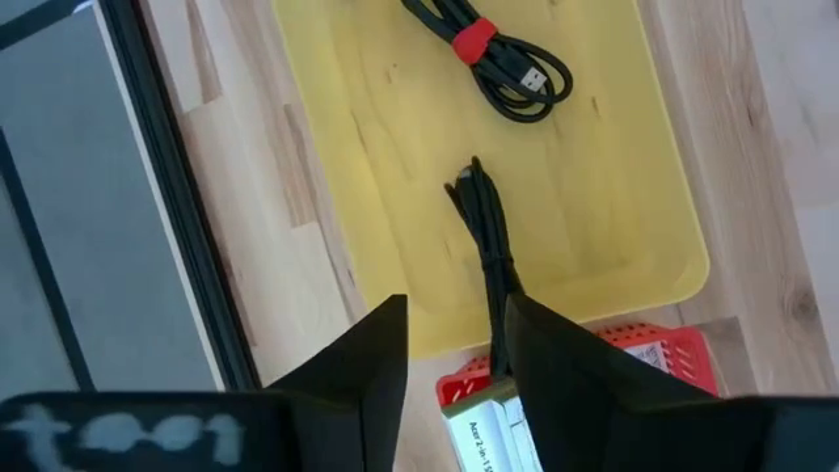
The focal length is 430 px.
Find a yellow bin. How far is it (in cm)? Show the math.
Position in the image: (629, 197)
Edges: (331, 192), (662, 97)
Size in pixels = √((662 − 331)² + (192 − 97)²) = 344 px
Physical size ≈ 21.7 cm
Distance = focal length × physical size / size in pixels = 430 × 21.7 / 344 = 27.1 cm
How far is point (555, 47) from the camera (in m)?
0.277
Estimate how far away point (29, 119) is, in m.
1.443
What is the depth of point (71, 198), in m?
1.446
